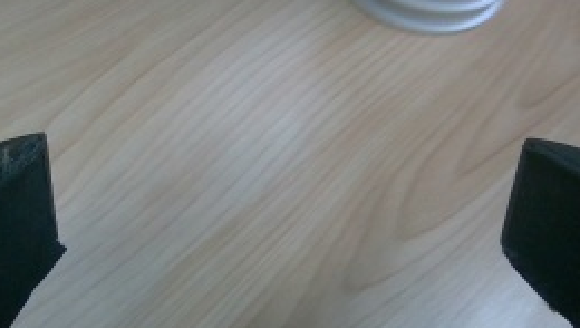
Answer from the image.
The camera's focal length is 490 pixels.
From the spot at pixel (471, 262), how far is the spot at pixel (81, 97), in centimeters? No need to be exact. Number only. 16
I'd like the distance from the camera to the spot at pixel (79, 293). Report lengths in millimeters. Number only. 152
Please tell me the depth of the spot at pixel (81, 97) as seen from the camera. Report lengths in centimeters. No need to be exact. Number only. 19
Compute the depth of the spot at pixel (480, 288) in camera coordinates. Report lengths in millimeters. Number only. 176
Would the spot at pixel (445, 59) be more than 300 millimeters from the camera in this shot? no
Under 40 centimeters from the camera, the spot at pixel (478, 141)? yes
